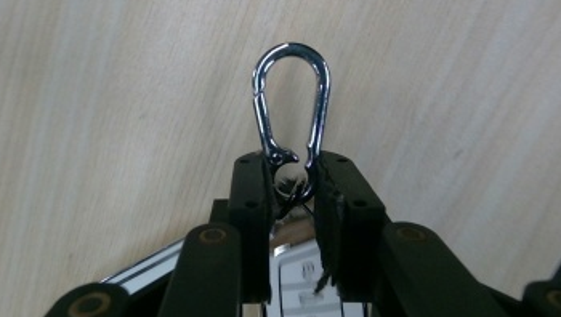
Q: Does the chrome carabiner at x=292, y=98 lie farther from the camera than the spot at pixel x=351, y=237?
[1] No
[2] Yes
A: 2
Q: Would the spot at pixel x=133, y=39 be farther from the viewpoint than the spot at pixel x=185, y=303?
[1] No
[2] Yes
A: 2
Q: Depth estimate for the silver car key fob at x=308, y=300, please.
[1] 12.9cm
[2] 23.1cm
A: 1
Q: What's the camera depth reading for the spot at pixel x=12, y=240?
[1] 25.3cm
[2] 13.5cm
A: 2
